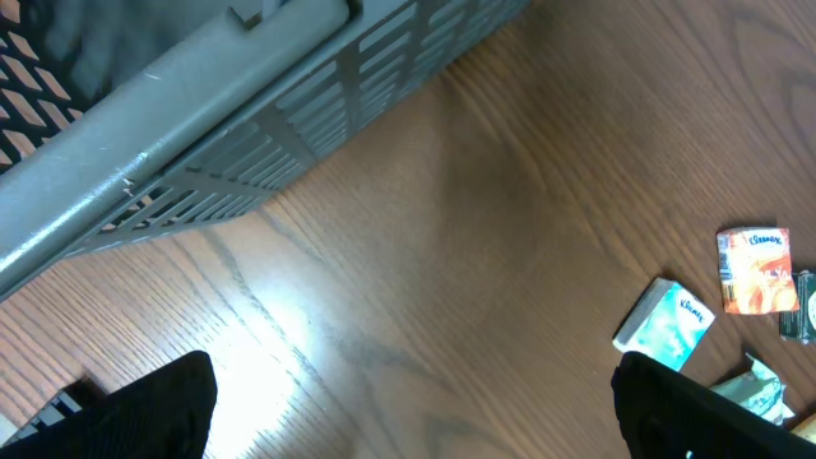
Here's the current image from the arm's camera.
> To get the packet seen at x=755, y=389 to the snack bag seen at x=755, y=247, which way does it have to go in the frame: down or up? Answer in JSON.
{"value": "up"}
> To place the snack bag seen at x=755, y=247 at the small Kleenex pack, would a person move it down or up in the picture? Answer in JSON.
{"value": "down"}
